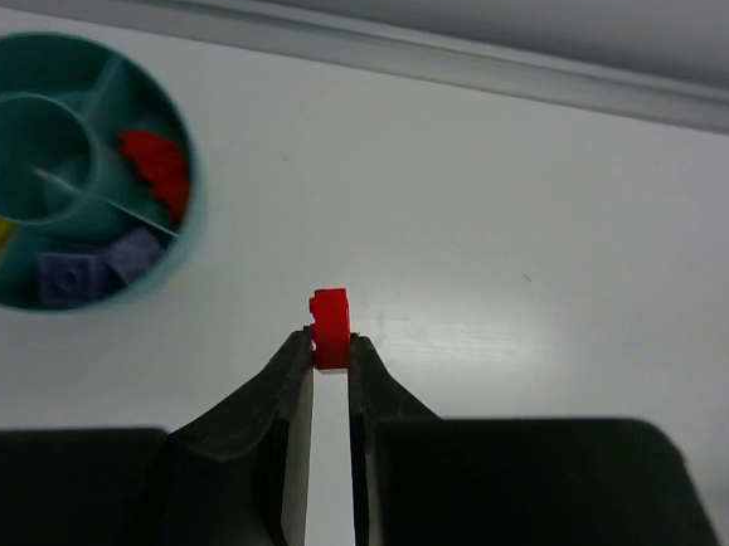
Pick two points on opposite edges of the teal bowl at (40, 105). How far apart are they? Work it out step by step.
Actual size ~ 15.2 cm
Edge pixels: (74, 37), (74, 308)
Apparent size = 308 - 37 = 271 px
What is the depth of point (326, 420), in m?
0.370
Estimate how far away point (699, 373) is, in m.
0.434
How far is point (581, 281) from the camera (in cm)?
41.6
